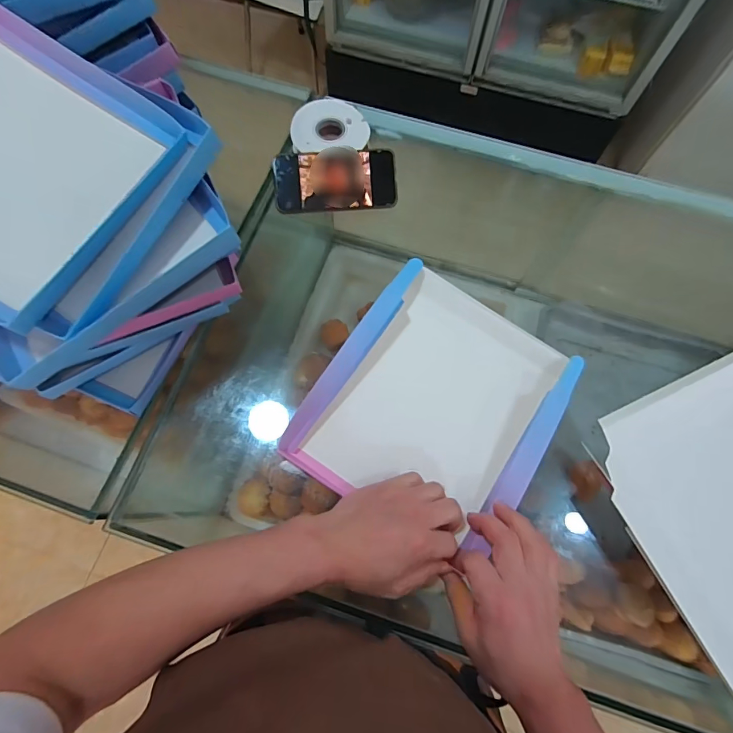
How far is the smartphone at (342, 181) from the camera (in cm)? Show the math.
Edges: (273, 183), (395, 176)
Real size parallel to the image plane: about 16.3 cm
Apparent size = sqrt((395 - 273)^2 + (183 - 176)^2) = 122 px
Focal length: about 410 px
Depth = focal length * real size / apparent size = 410 * 16.3 / 122 = 54.8 cm
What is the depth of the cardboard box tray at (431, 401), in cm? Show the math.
Edges: (464, 293), (341, 496)
Real size parallel to the image plane: about 27.0 cm
Apparent size = sqrt((464 - 341)^2 + (496 - 293)^2) = 237 px
Depth = focal length * real size / apparent size = 410 * 27.0 / 237 = 46.7 cm
